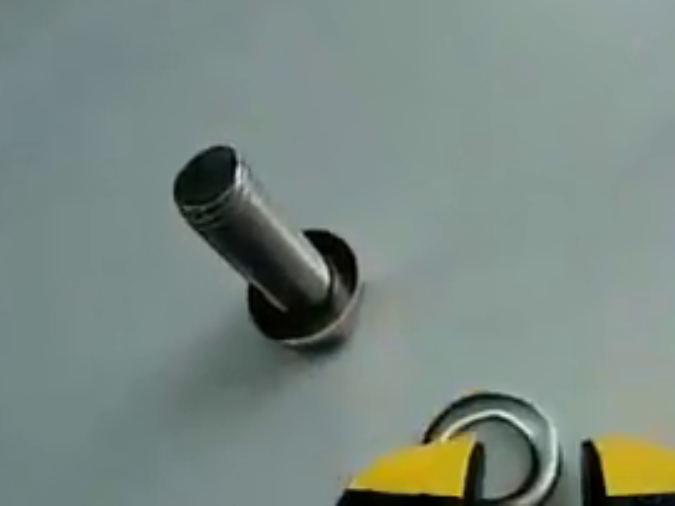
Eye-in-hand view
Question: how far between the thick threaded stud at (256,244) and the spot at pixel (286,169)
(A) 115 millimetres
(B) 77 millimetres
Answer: B

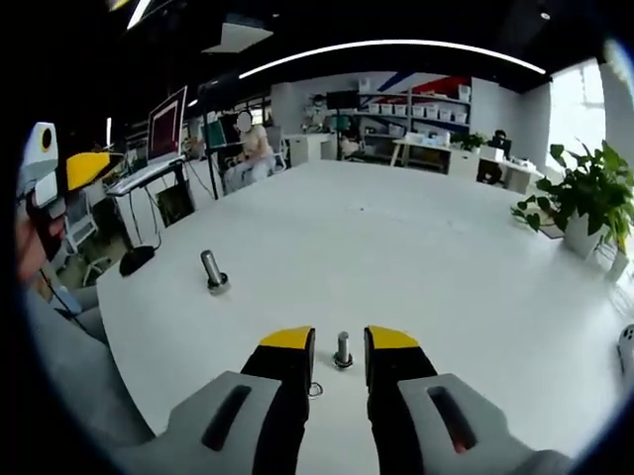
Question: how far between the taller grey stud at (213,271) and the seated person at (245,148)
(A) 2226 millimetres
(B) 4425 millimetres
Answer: A

